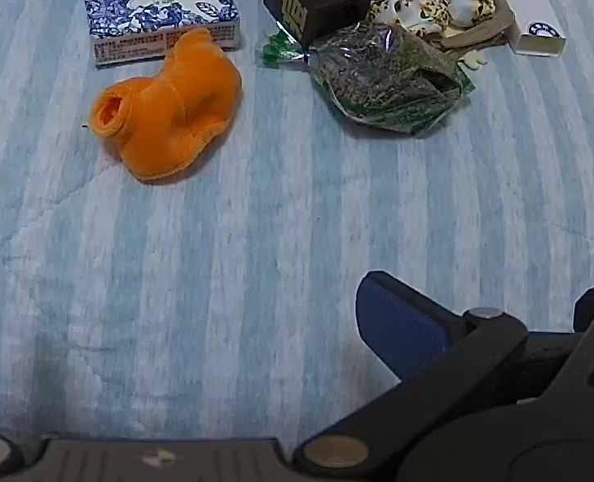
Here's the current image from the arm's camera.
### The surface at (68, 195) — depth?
In camera coordinates, the surface at (68, 195) has a depth of 21.4 cm.

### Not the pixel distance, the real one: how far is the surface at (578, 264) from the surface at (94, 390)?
The estimated distance from the surface at (94, 390) to the surface at (578, 264) is 20.5 cm.

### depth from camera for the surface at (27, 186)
From the viewpoint of this photo, the surface at (27, 186) is 21.1 cm away.

